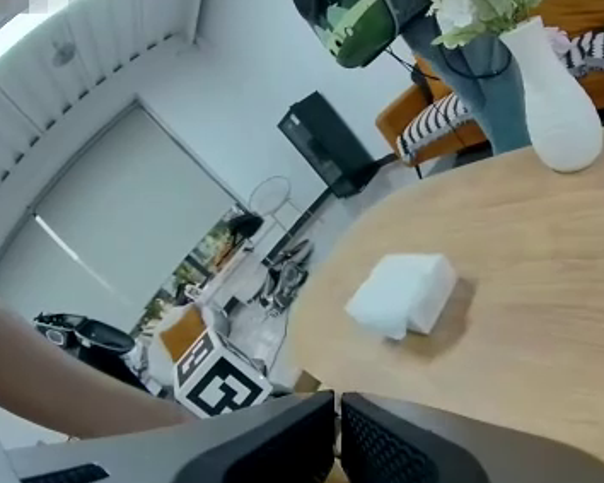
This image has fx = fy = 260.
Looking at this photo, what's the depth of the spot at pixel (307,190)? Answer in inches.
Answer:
129.7
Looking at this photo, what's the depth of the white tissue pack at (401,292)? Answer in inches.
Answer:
10.2
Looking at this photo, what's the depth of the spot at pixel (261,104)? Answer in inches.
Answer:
118.6
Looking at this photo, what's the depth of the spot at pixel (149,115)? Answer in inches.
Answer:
107.9
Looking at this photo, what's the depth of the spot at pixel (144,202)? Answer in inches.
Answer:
106.8
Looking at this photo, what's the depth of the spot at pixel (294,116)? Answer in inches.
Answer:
89.8
